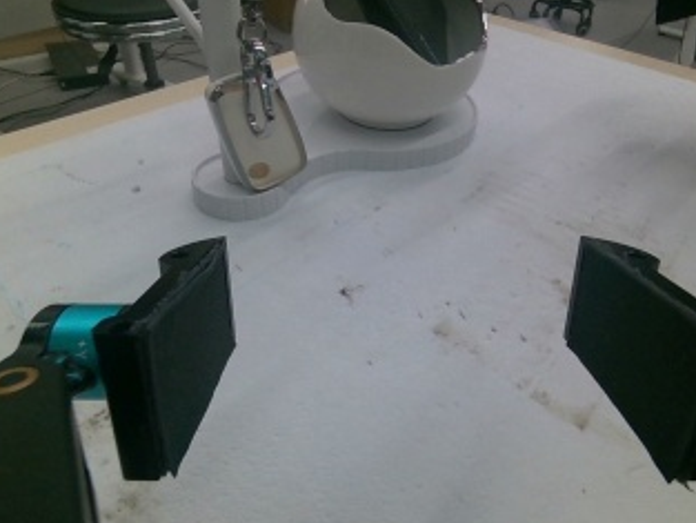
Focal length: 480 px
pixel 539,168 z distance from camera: 349 millimetres.
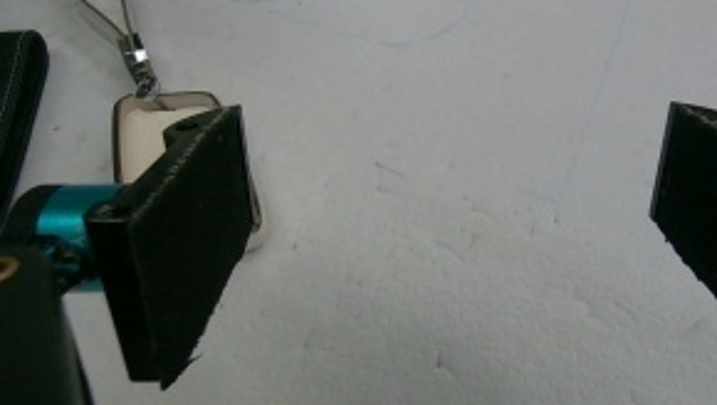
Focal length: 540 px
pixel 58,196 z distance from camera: 85 millimetres.
